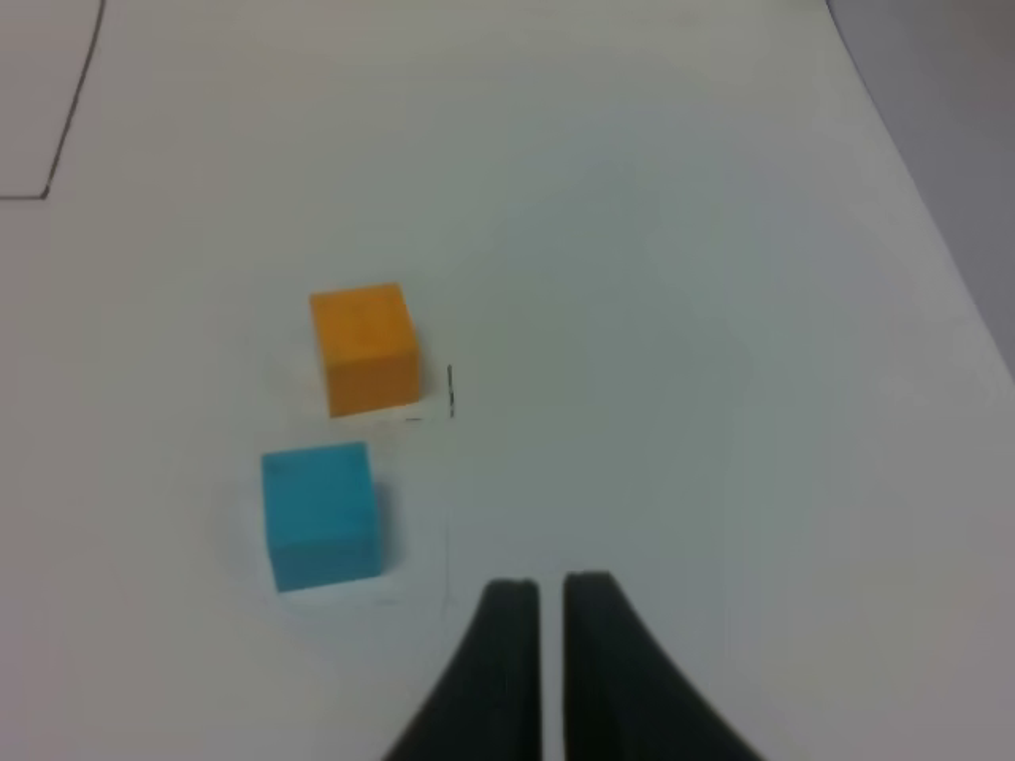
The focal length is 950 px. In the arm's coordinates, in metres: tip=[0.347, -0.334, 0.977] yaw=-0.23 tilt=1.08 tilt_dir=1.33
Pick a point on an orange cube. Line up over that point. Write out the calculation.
Orange cube: pixel (368, 347)
Going straight down, the gripper lands: below the picture
Gap right in the picture: about -0.058 m
Gap up in the picture: about 0.217 m
Picture right, in the arm's axes = (cos(yaw), sin(yaw)) = (cos(-0.23), sin(-0.23)) = (0.974, -0.228)
Picture up, in the arm's axes = (-sin(yaw), cos(yaw)) = (0.228, 0.974)
Move = gap right * picture right + gap up * picture up = -0.058 * (0.974, -0.228) + 0.217 * (0.228, 0.974) = (-0.007, 0.225) m
Target = tip + move = (0.347, -0.334) + (-0.007, 0.225) = (0.340, -0.109) m
Length of the move = sqrt((-0.007)^2 + 0.225^2) = 0.225 m
Lined up already (within 0.02 m)? 0.225 >= 0.02, so no
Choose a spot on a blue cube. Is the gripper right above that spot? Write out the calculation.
Blue cube: pixel (325, 516)
Going straight down, the gripper lands: below the picture
Gap right in the picture: about -0.068 m
Gap up in the picture: about 0.137 m
Picture right, in the arm's axes = (cos(yaw), sin(yaw)) = (cos(-0.23), sin(-0.23)) = (0.974, -0.228)
Picture up, in the arm's axes = (-sin(yaw), cos(yaw)) = (0.228, 0.974)
Move = gap right * picture right + gap up * picture up = -0.068 * (0.974, -0.228) + 0.137 * (0.228, 0.974) = (-0.035, 0.149) m
Target = tip + move = (0.347, -0.334) + (-0.035, 0.149) = (0.312, -0.185) m
Length of the move = sqrt((-0.035)^2 + 0.149^2) = 0.153 m
Lined up (within 0.02 m)? 0.153 >= 0.02, so no
